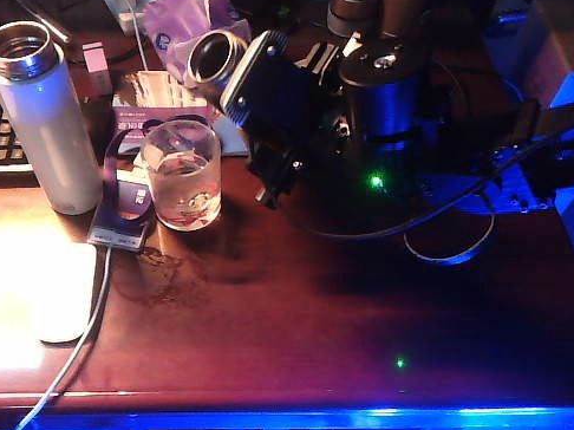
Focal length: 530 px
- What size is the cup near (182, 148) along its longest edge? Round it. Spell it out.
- four inches
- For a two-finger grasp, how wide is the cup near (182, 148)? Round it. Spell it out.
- three inches
